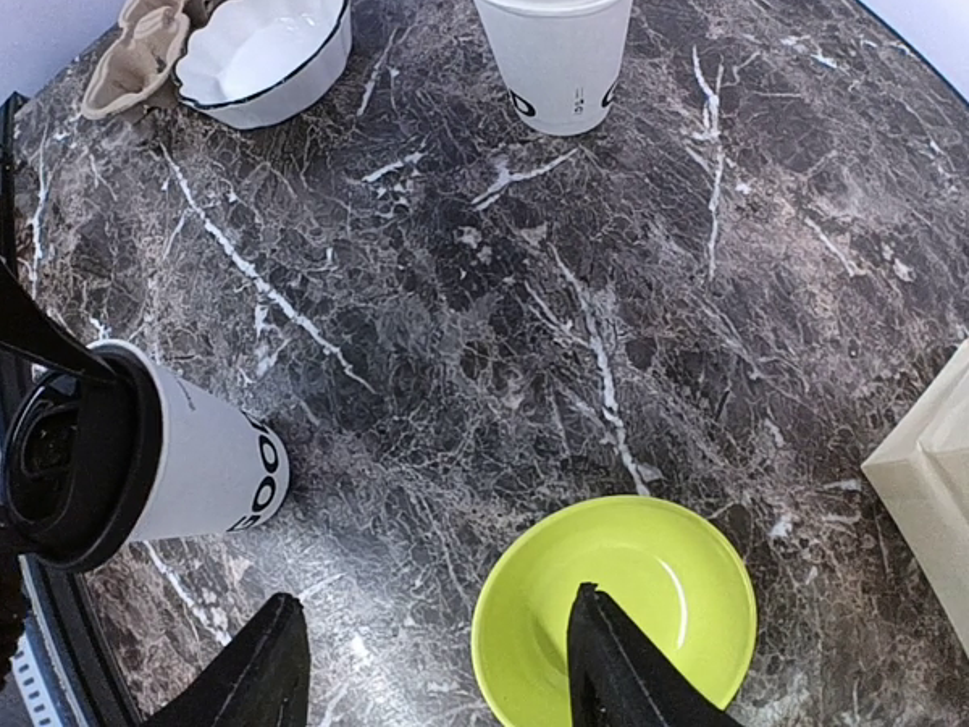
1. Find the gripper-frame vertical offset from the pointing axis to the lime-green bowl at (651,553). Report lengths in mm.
Down by 93mm.
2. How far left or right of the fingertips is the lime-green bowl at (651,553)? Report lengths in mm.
Right by 94mm.
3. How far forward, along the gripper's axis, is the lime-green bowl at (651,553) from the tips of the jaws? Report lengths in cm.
About 9.7cm.
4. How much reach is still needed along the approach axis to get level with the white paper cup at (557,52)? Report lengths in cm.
About 20.5cm.
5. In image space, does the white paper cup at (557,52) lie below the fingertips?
No.
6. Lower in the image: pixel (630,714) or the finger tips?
Pixel (630,714).
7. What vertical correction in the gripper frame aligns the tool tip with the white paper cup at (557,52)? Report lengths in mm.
Up by 109mm.
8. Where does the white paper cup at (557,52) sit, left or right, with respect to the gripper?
Right.
